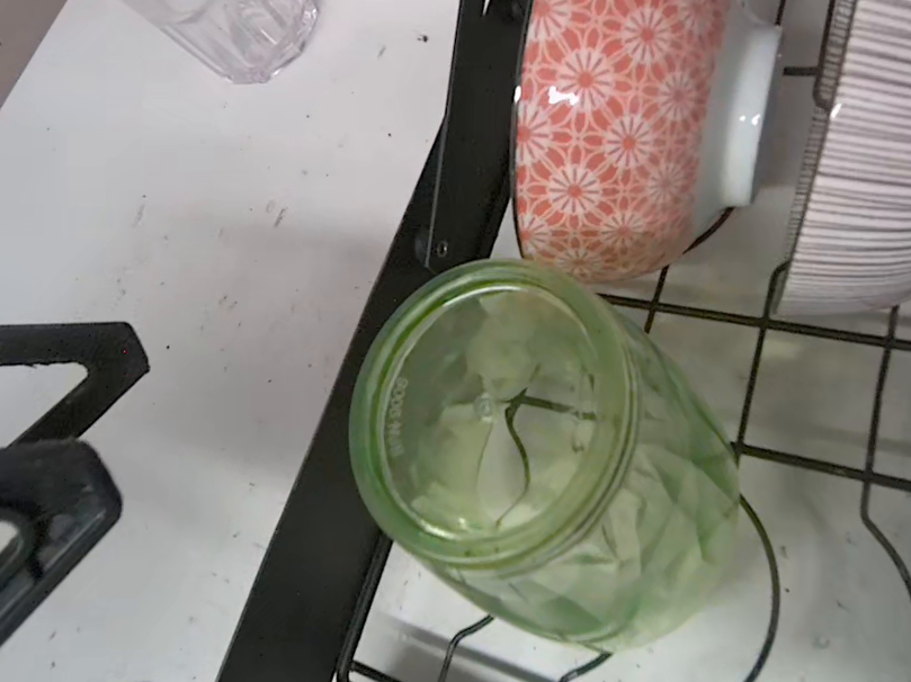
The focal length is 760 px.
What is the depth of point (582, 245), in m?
0.206
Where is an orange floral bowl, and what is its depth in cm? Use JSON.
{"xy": [646, 45], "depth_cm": 18.2}
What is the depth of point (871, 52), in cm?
15.5
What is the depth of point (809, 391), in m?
0.223
